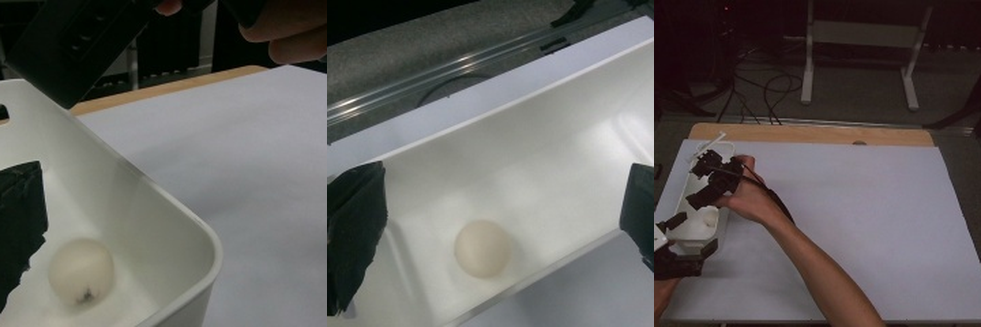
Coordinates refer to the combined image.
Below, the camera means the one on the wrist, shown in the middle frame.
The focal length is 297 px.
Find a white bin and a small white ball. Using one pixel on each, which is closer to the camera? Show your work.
White bin: at (567, 101), depth ≈ 20.9 cm
Small white ball: at (481, 248), depth ≈ 23.3 cm
Depths: 20.9 < 23.3
Answer: white bin
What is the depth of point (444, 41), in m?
1.21
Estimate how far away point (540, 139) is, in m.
0.24
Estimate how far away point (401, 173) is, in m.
0.19
